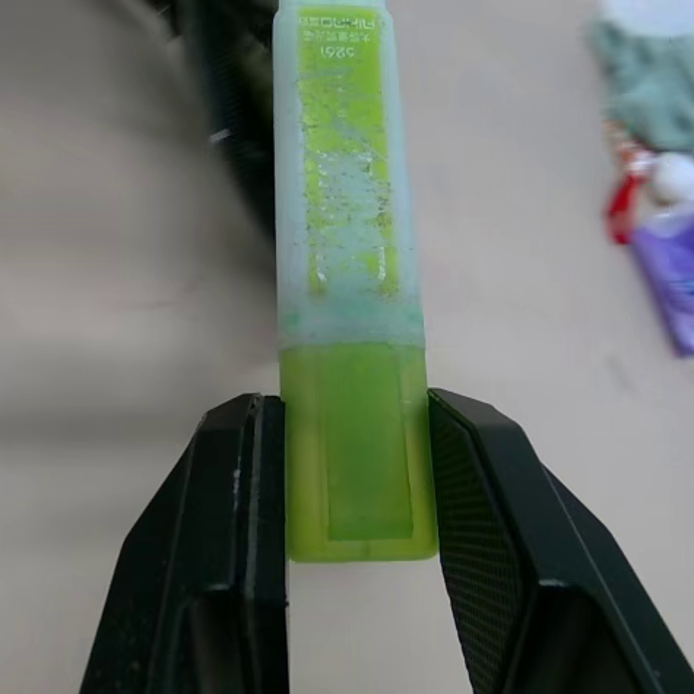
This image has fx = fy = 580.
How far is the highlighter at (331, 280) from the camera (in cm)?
9.9
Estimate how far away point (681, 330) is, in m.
0.480
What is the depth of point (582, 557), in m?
0.061
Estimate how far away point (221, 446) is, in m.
0.076
